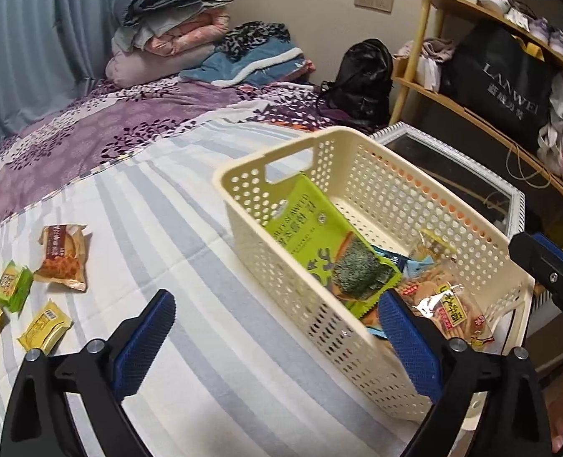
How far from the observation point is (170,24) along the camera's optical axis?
82.5cm

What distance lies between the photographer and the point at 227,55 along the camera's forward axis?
1012mm

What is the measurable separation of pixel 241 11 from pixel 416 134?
1280 mm

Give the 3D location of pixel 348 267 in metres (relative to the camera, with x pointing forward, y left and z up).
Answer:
(0.212, -0.057, -0.034)

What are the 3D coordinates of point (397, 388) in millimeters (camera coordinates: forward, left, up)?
(133, -77, -106)

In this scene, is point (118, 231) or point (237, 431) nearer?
point (237, 431)

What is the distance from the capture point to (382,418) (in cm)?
16.9

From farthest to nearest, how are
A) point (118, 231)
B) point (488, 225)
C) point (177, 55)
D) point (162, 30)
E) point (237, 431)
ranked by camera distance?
point (177, 55)
point (162, 30)
point (118, 231)
point (488, 225)
point (237, 431)

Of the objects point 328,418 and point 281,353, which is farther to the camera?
point 281,353

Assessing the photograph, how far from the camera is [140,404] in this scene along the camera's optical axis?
0.538 feet

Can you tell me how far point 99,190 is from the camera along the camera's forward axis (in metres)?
0.38

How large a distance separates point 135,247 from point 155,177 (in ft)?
0.54

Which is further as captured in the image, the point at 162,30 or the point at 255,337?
the point at 162,30

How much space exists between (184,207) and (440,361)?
0.34 m

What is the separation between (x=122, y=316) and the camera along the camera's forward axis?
221 mm

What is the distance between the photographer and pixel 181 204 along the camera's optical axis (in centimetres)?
34.1

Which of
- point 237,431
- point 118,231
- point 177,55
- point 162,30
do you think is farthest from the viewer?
point 177,55

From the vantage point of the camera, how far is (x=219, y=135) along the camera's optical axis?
1.785 feet

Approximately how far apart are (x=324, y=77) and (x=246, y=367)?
1244 millimetres

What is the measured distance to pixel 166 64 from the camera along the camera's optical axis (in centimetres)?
98.0

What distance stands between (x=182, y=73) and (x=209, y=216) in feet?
3.55

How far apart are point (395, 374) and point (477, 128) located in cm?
98.2

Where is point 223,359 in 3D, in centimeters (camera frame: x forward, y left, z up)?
(20.5, 5.1, -11.8)
